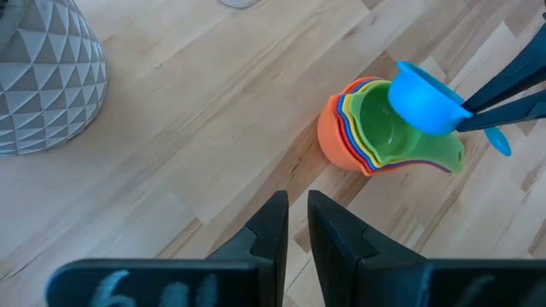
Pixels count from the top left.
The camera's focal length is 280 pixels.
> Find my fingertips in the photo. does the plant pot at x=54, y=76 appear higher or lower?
Higher.
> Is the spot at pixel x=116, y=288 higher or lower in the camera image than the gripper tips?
Lower.
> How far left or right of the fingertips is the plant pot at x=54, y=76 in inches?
Left: 5.2 in.
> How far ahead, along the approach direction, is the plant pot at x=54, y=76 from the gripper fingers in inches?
2.3 in.
